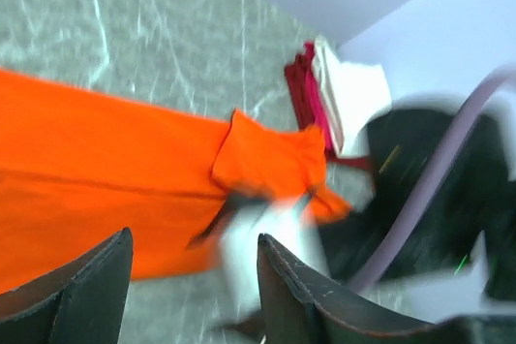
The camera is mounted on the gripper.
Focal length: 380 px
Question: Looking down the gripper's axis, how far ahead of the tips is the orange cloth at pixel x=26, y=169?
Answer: 15.7 cm along the approach axis.

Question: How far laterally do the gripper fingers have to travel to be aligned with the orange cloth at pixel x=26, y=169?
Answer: Close to 16.4 cm to the left.

